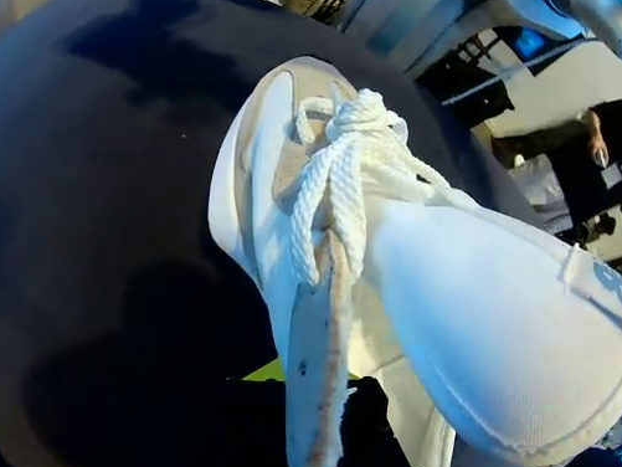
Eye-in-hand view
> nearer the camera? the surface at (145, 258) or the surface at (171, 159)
the surface at (145, 258)
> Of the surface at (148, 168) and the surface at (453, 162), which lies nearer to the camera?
the surface at (148, 168)
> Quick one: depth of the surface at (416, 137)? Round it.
about 33 cm
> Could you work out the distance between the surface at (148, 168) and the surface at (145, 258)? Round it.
about 8 cm
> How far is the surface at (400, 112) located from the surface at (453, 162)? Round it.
about 11 cm
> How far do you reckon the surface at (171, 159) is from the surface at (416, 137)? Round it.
about 30 cm
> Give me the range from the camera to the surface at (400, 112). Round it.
about 33 cm
